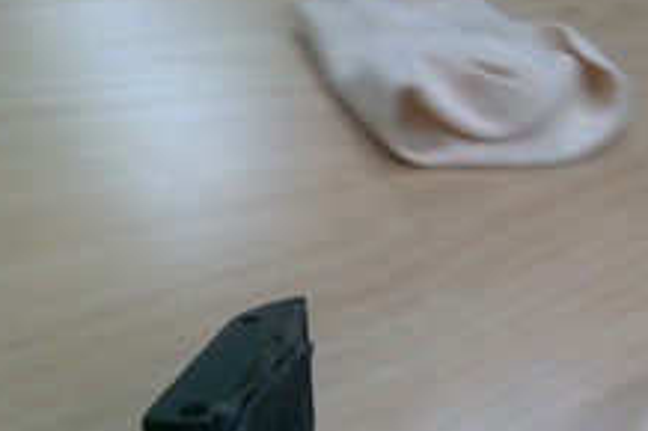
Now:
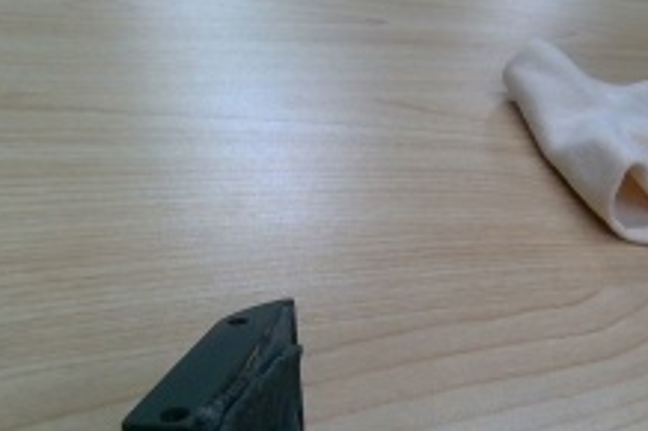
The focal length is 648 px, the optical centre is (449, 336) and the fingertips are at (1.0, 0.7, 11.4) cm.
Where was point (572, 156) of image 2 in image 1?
[353, 86]
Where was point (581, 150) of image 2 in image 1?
[360, 79]
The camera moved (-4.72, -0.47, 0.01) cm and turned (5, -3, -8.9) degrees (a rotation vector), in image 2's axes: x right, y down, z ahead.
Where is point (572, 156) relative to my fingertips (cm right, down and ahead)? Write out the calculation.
In image 1: (353, 86)
Lens distortion: small
Corrected for the turn = (353, 86) rotated by (-5, 3, 8.9) degrees = (424, 141)
Shift in x = 424 - 572 = -148 px
Pixels from centre = 424 - 449 = -25 px
Depth = (focal length * move right - pixels from centre * move ahead) / shift = (648 * (-4.72) - (-25) * 0.01) / (-148) = (-3058.56 - (-0.25)) / (-148) = -3058.31 / (-148) = 20.7 cm
Right of the camera = (x - centre x) * depth / focal length = (572 - 449) * 20.7 / 648 = 3.9 cm
Down from the camera = (y - centre y) * depth / focal length = (156 - 336) * 20.7 / 648 = -5.8 cm
From the fingertips = (right, down, depth) - fingertips = (3.9, -5.8, 20.7) - (1.0, 0.7, 11.4) = (2.9, -6.5, 9.3) cm
Between the fingers? no
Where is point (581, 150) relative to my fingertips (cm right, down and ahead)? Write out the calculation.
In image 1: (360, 79)
Lens distortion: small
Corrected for the turn = (360, 79) rotated by (-5, 3, 8.9) degrees = (431, 136)
Shift in x = 431 - 581 = -150 px
Pixels from centre = 431 - 449 = -18 px
Depth = (focal length * move right - pixels from centre * move ahead) / shift = (648 * (-4.72) - (-18) * 0.01) / (-150) = (-3058.56 - (-0.18)) / (-150) = -3058.38 / (-150) = 20.4 cm
Right of the camera = (x - centre x) * depth / focal length = (581 - 449) * 20.4 / 648 = 4.2 cm
Down from the camera = (y - centre y) * depth / focal length = (150 - 336) * 20.4 / 648 = -5.9 cm
From the fingertips = (right, down, depth) - fingertips = (4.2, -5.9, 20.4) - (1.0, 0.7, 11.4) = (3.2, -6.6, 9.0) cm
Between the fingers? no
